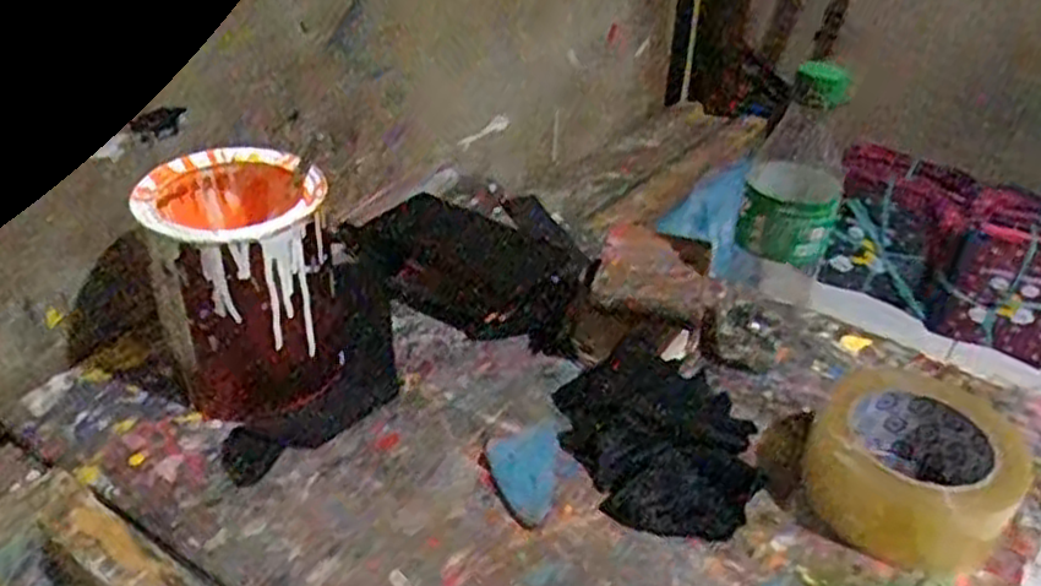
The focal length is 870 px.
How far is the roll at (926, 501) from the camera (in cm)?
51.5
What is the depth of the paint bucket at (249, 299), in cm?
55.9
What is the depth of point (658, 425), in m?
0.54
